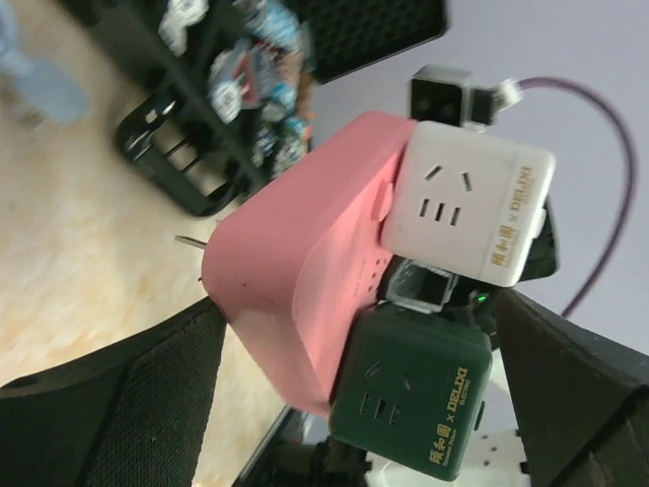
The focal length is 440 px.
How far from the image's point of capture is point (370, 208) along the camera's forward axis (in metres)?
0.164

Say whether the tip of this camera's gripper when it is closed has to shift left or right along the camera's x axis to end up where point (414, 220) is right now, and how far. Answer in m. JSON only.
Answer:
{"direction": "right", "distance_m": 0.023}

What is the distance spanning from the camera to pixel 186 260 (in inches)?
17.49

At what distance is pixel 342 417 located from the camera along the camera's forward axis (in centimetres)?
18.3

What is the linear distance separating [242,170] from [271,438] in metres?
0.387

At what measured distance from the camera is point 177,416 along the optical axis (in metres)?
0.109

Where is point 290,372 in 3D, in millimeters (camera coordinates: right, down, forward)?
(-12, 49, 168)

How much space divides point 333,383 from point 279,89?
39.3 centimetres

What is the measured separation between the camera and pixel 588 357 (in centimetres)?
8.6

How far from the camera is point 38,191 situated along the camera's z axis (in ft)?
0.969

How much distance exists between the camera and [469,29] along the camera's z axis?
26.87 inches

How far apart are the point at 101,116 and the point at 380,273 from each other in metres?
0.260

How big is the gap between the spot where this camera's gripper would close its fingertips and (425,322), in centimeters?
4.8

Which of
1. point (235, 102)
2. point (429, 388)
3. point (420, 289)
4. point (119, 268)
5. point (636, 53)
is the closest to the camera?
point (429, 388)

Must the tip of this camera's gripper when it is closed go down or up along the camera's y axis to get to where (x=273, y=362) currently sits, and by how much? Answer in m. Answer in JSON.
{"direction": "down", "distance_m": 0.024}

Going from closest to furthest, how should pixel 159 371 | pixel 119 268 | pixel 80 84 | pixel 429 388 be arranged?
pixel 159 371 < pixel 429 388 < pixel 80 84 < pixel 119 268

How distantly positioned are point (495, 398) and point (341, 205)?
2.518 feet

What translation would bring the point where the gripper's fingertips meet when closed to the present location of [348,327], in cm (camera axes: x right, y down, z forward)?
(-0.4, 1.5, 3.3)

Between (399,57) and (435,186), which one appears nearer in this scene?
(435,186)

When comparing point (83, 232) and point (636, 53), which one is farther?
point (636, 53)

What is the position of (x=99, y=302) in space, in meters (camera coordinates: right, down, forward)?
(-0.167, 0.044, 0.343)

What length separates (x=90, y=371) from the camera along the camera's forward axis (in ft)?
0.273

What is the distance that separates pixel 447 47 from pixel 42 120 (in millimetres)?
605

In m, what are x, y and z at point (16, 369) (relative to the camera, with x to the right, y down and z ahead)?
(-0.187, 0.077, 0.283)

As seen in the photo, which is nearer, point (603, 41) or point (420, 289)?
point (420, 289)

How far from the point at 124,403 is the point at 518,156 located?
14.8 cm

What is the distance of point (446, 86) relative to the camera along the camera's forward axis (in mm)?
285
